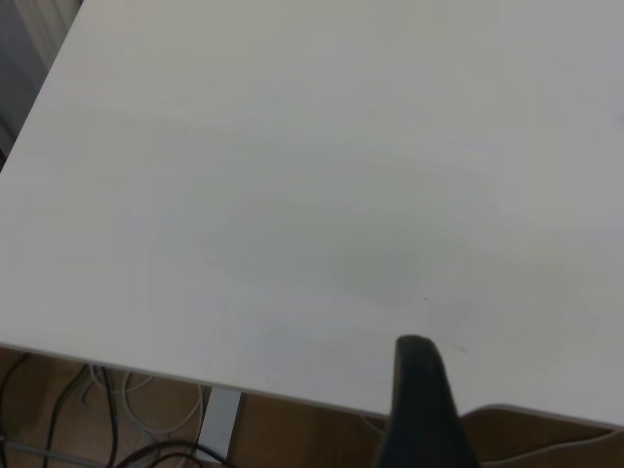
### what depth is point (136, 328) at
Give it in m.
0.464 m

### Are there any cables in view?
Yes, there are cables at the bottom of the photo.

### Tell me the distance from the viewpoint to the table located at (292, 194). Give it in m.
0.524 m

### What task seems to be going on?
No clear task is visible, as the gripper is just held at the edge of an empty white tabletop.

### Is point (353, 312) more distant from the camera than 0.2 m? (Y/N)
Y

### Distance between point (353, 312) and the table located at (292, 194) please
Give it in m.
0.120 m

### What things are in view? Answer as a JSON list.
["white tabletop", "dark gripper finger", "black cables", "pale cables", "grey table leg", "brown floor"]

